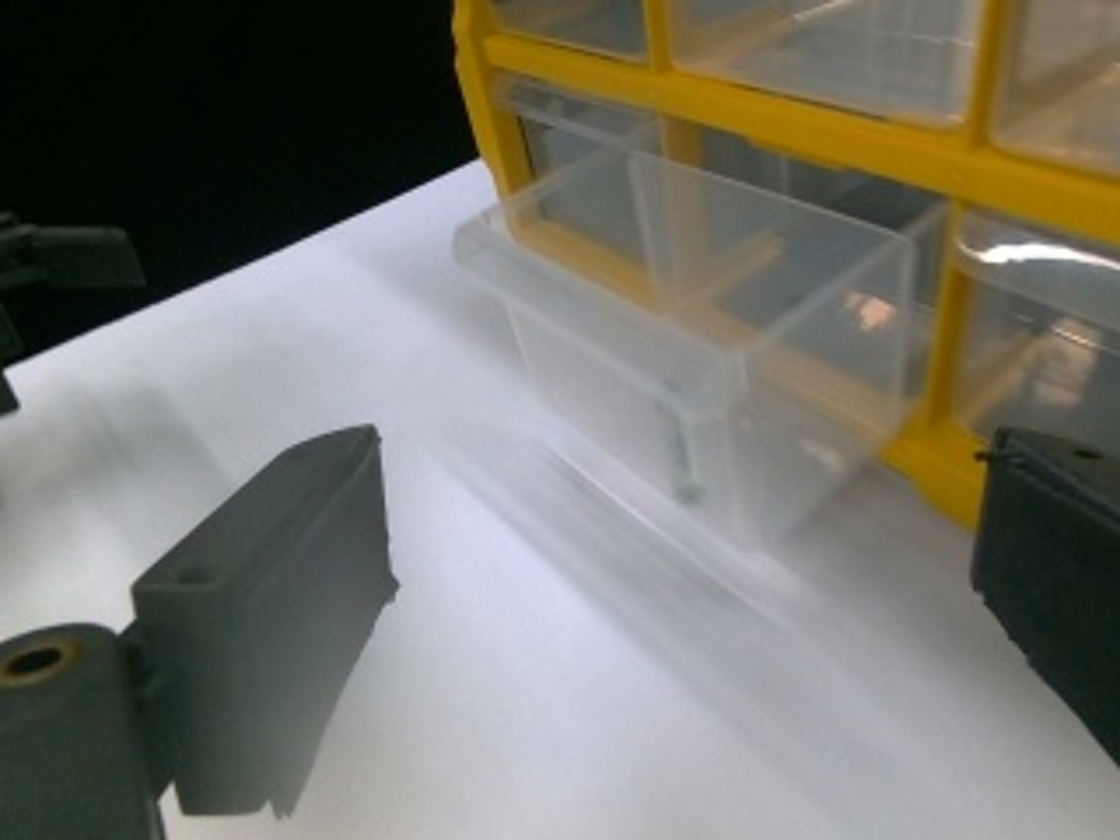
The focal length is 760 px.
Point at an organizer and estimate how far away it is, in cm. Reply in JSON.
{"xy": [722, 372], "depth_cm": 17.0}
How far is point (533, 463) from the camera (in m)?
0.306
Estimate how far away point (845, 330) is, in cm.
19.5
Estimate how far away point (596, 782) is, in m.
0.209
